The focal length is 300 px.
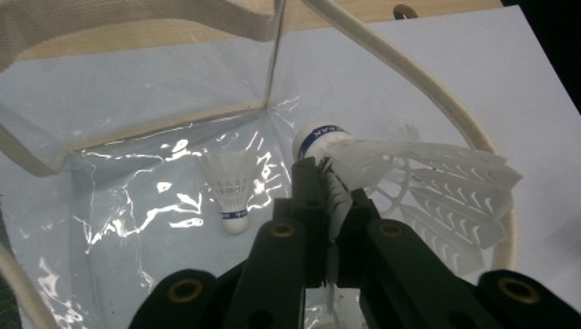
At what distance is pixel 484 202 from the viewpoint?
111 millimetres

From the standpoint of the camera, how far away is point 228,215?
0.281 m

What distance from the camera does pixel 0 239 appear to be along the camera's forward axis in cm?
25.0

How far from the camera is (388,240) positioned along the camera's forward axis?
6.8 cm

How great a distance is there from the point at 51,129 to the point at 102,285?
15.5 cm

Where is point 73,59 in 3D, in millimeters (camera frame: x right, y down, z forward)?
(-224, -108, 303)

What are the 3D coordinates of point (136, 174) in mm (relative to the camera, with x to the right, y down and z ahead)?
(-152, 10, 290)

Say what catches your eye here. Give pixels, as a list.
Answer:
- white shuttlecock [418,176]

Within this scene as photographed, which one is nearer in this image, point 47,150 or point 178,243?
point 47,150

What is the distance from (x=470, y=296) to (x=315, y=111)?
0.327 m

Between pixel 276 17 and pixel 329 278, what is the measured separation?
0.512ft

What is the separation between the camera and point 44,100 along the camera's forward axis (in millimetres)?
287

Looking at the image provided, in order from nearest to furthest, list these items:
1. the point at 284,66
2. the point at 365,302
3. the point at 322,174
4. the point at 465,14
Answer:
the point at 365,302 → the point at 322,174 → the point at 284,66 → the point at 465,14

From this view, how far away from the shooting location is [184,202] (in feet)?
0.975

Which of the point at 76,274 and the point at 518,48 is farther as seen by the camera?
the point at 518,48

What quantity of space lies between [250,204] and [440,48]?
15.08 inches

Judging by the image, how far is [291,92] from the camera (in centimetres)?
36.4

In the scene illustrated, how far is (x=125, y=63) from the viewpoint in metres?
0.316
